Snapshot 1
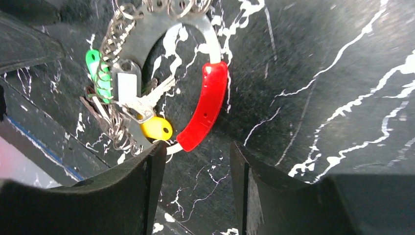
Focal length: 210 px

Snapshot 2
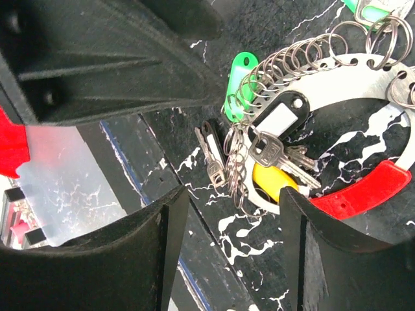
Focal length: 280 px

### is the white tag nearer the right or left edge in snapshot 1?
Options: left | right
left

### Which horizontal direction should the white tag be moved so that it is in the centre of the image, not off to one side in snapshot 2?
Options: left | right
left

